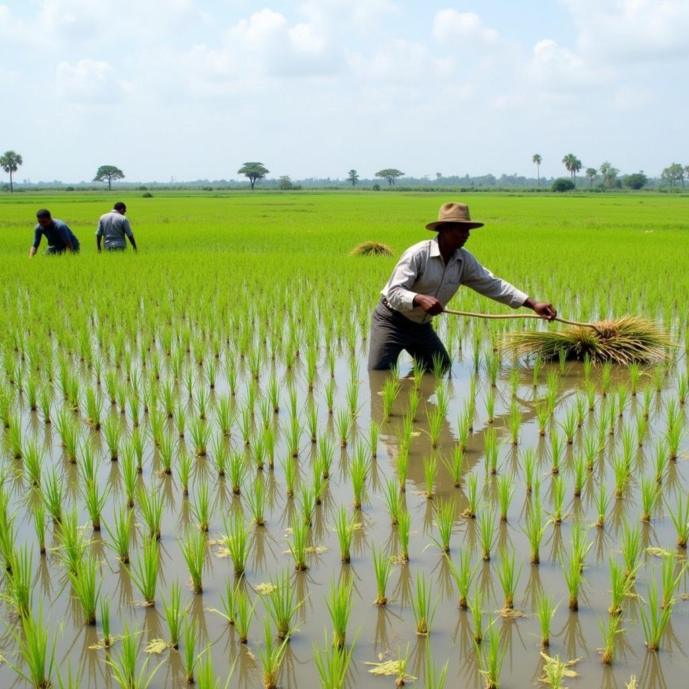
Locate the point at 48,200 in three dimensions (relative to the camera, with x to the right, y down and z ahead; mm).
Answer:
(-14330, -6946, 39094)

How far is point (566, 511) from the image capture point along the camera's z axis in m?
2.93

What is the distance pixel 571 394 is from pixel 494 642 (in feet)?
9.63

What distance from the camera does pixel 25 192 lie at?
6981cm

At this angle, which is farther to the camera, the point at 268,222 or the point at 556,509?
the point at 268,222

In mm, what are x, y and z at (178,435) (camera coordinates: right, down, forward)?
(-792, 435, 3859)

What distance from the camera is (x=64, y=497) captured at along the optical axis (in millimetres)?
3123

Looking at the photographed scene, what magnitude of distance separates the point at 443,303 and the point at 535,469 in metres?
1.88

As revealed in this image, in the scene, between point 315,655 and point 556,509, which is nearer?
point 315,655

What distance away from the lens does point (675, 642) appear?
2.10 m

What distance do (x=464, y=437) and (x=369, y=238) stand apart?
1070cm

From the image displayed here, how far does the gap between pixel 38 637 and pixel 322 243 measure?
1132cm

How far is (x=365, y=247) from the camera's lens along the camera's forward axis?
1098 cm

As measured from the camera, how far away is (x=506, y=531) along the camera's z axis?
2.77 meters

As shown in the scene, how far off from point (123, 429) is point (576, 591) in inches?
96.5

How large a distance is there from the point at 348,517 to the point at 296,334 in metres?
3.34

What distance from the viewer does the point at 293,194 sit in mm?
59438

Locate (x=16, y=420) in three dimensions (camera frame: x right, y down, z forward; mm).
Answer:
(-1566, 361, 3859)

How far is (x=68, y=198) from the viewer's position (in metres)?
44.4

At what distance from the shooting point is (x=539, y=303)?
4602 millimetres

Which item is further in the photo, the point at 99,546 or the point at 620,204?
the point at 620,204

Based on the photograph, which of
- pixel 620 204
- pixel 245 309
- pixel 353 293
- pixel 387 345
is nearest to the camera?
pixel 387 345

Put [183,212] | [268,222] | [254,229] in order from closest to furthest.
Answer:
[254,229], [268,222], [183,212]
